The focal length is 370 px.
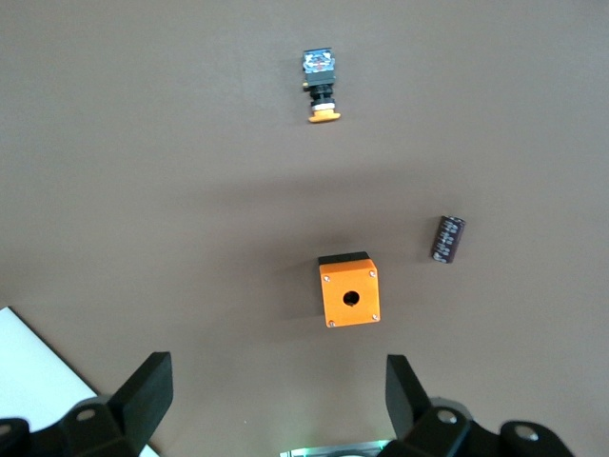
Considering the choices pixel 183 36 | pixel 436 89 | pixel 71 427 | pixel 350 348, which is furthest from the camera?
pixel 350 348

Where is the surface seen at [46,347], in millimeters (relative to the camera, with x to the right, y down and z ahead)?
(-391, 177, 547)

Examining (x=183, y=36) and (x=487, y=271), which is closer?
(x=183, y=36)

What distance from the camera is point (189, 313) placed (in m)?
0.546

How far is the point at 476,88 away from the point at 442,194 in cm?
14.2

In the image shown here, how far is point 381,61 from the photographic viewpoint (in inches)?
17.87

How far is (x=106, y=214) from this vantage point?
1.634 feet

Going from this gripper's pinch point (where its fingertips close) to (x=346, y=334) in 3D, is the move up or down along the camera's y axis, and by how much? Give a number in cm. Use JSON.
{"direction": "down", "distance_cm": 10.2}

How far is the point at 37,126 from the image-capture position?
18.16 inches

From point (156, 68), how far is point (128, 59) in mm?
34

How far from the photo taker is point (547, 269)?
548mm

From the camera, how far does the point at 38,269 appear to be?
0.517 meters

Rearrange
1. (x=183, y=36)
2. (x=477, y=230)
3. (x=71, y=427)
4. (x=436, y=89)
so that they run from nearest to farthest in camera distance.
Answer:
1. (x=71, y=427)
2. (x=183, y=36)
3. (x=436, y=89)
4. (x=477, y=230)

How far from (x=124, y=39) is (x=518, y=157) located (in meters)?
0.525

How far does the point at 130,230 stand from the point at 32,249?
0.466 feet

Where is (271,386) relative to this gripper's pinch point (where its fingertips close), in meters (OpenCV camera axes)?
(-0.046, 0.191, 0.427)

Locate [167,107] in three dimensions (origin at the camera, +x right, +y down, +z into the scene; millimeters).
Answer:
(-175, -154, 460)

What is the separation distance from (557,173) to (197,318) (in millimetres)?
553

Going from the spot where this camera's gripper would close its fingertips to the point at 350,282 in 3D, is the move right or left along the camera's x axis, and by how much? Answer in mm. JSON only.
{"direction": "right", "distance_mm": 67}

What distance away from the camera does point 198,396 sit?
591 mm

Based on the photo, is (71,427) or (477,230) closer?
(71,427)

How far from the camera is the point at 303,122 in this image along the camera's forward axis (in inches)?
18.58

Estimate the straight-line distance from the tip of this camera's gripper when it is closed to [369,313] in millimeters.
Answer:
340

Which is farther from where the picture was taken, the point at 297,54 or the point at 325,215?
the point at 325,215

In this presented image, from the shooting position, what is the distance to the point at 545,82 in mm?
469

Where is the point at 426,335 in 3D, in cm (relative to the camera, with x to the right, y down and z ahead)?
(18.7, 16.5, 57.3)

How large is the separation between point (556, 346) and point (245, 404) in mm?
513
